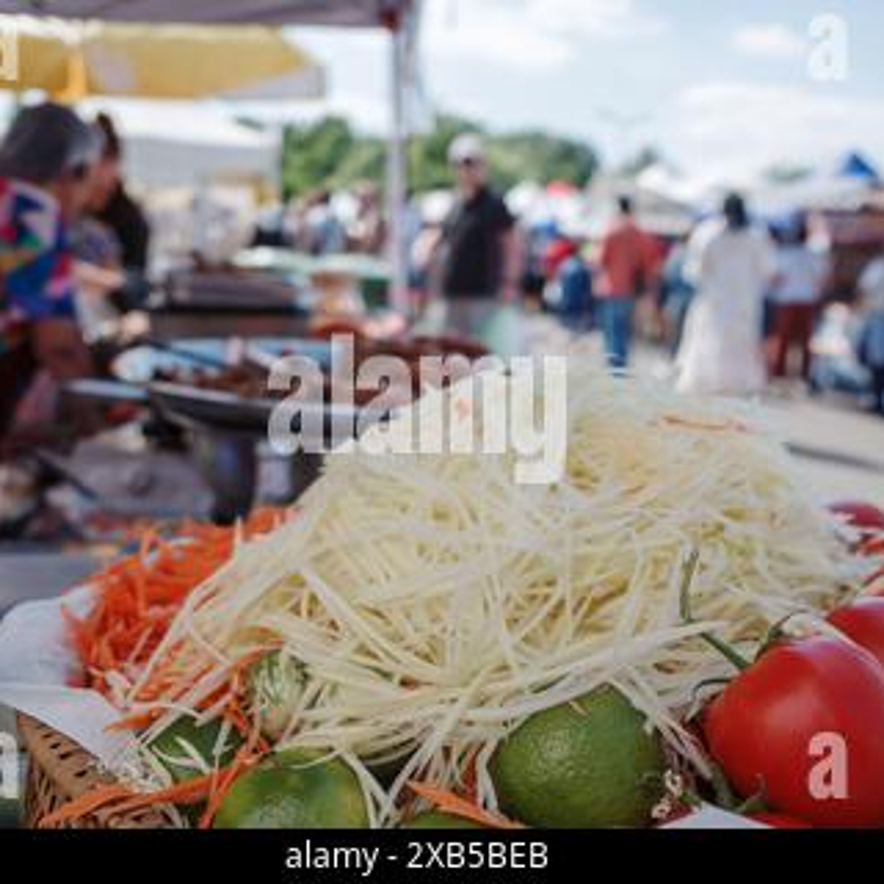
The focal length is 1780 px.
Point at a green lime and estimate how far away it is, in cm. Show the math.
Position in the image: (581, 766)
Endpoints: (493, 780), (661, 752)
Size in the image = √((661 − 493)² + (780 − 752)²) = 170 px
True size ≈ 5.8 cm
Depth = focal length × true size / size in the image = 1780 × 5.8 / 170 = 60.7 cm
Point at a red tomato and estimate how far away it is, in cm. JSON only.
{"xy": [816, 736], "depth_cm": 57.4}
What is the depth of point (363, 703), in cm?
64.4
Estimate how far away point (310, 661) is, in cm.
66.3
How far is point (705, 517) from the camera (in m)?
0.71
